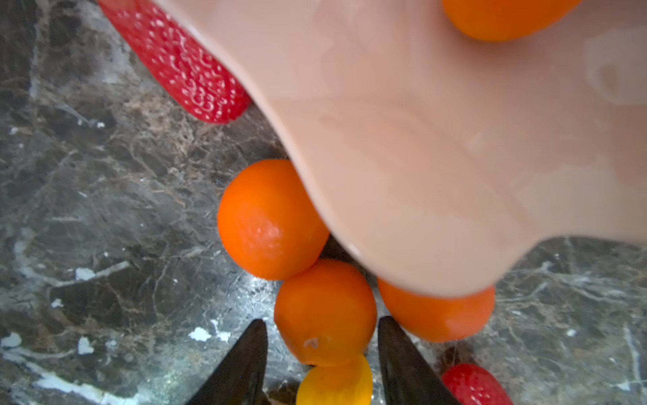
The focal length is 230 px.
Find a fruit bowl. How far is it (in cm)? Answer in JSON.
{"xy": [524, 114], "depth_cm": 7.2}
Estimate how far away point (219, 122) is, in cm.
8.9
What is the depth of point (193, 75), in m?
0.077
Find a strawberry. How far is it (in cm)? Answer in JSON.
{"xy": [189, 73], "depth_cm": 7.7}
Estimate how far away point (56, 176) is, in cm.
10.6
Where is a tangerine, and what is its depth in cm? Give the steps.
Position in the image: (273, 231)
Opposite edges: (240, 172), (295, 274)
Size in the image = sqrt((295 - 240)^2 + (274 - 172)^2) = 116 px
Physical size: about 4.0 cm
Depth = focal length * physical size / size in the image = 230 * 4.0 / 116 = 7.9 cm
